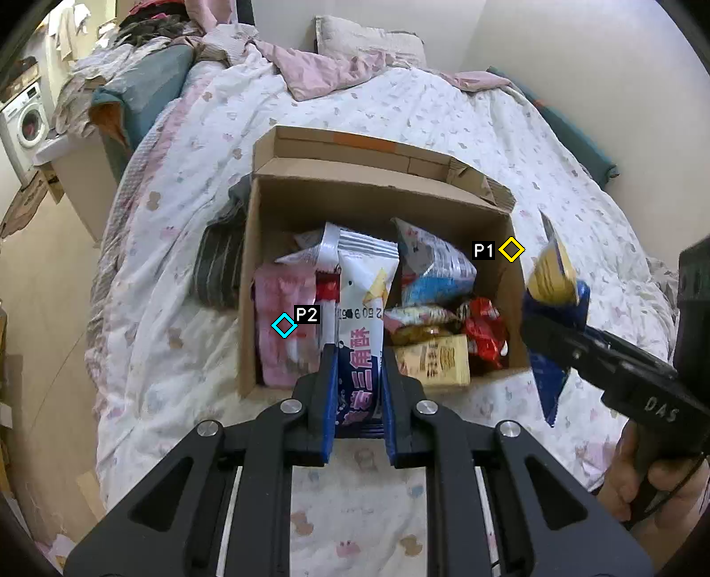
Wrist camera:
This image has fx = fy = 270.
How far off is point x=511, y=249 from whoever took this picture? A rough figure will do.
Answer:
~11 inches.
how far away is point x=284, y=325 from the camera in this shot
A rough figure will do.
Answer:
~9 inches.
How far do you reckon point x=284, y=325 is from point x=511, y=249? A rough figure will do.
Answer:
~10 inches.
